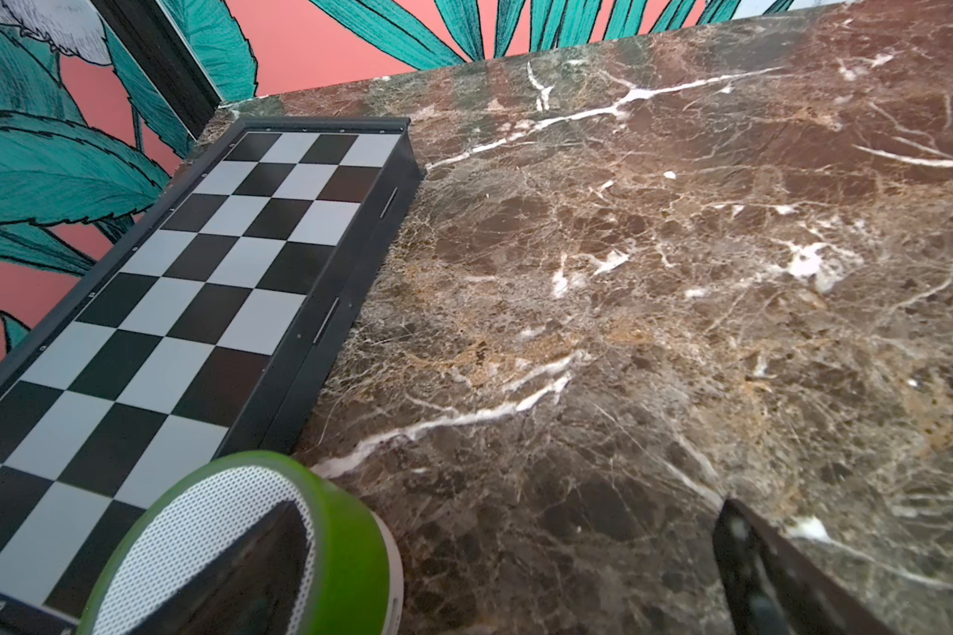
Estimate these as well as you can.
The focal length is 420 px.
If this photo were printed on thin paper and viewed from the front, which side would the folded chessboard at (177, 320) be on, right or left? Answer: left
Which half of the picture (right or left) would you mask so that the part of the folded chessboard at (177, 320) disappears? Answer: left
